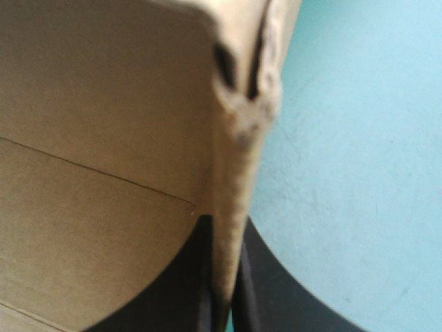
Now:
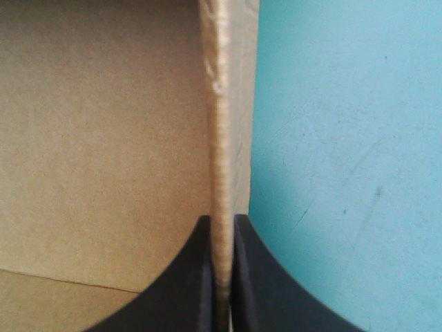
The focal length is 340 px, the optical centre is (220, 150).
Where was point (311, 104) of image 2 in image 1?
[420, 128]
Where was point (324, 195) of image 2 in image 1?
[433, 266]
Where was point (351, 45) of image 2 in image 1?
out of view
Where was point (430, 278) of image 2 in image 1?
out of view
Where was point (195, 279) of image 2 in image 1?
on the gripper
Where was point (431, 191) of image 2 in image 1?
out of view
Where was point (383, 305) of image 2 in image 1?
out of view
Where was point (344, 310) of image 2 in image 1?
out of view
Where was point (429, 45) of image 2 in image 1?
out of view
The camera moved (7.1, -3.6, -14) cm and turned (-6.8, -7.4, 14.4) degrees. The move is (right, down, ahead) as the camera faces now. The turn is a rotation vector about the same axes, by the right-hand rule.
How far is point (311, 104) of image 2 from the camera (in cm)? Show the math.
Match in image 1: (420, 128)
Lens distortion: small
Without the rotation = (420, 128) rotated by (6.8, 7.4, -14.4) degrees = (471, 22)
Disparity in x = 471 - 311 = 160 px
Pixels from centre = 471 - 220 = 251 px
Depth = (focal length · move right - pixels from centre · move ahead) / disparity = (340 · 7.1 - 251 · (-14)) / 160 = (2414 - (-3514)) / 160 = 5928 / 160 = 37.0 cm
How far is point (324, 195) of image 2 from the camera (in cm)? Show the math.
Match in image 1: (433, 266)
Lens distortion: small
Without the rotation = (433, 266) rotated by (6.8, 7.4, -14.4) degrees = (513, 166)
Disparity in x = 513 - 324 = 189 px
Pixels from centre = 513 - 220 = 293 px
Depth = (focal length · move right - pixels from centre · move ahead) / disparity = (340 · 7.1 - 293 · (-14)) / 189 = (2414 - (-4102)) / 189 = 6516 / 189 = 34.5 cm
